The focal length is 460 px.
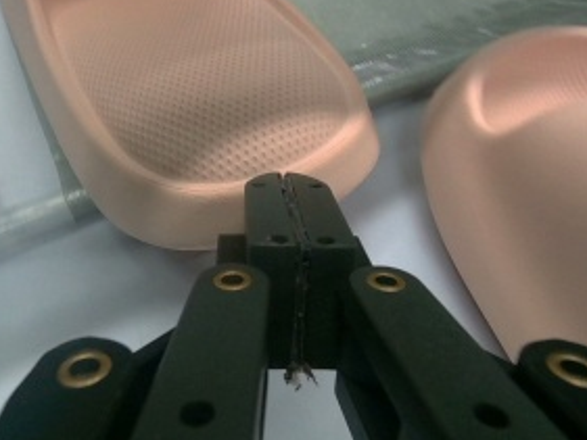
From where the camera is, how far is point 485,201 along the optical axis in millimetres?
127

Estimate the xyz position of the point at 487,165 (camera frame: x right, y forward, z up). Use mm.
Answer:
(52, 127, 15)

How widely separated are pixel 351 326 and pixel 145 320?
0.242 ft

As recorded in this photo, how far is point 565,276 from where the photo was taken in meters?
0.108

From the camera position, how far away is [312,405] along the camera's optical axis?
117 mm

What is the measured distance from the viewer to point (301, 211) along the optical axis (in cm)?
9.5

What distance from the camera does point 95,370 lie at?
0.191 ft

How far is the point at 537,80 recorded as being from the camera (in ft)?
0.494

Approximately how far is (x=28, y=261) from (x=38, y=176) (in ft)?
0.111

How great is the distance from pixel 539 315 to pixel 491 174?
3.8cm

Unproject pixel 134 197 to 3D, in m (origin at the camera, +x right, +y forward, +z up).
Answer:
(-0.043, 0.118, 0.006)

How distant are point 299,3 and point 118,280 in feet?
0.530

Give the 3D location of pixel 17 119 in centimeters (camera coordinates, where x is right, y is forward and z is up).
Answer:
(-10.6, 16.5, 3.9)

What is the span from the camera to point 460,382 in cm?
5.7

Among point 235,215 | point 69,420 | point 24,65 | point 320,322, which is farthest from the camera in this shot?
point 24,65

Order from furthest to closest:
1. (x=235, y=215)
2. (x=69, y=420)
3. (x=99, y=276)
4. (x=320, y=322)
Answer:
(x=99, y=276) > (x=235, y=215) > (x=320, y=322) > (x=69, y=420)

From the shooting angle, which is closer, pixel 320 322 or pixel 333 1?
pixel 320 322

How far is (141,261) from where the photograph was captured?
5.37 inches

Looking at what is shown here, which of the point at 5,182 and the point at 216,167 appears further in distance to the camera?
the point at 5,182

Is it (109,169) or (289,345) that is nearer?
(289,345)

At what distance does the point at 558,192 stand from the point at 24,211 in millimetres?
146

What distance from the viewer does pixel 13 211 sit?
13.3 cm

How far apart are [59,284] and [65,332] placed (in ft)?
0.051
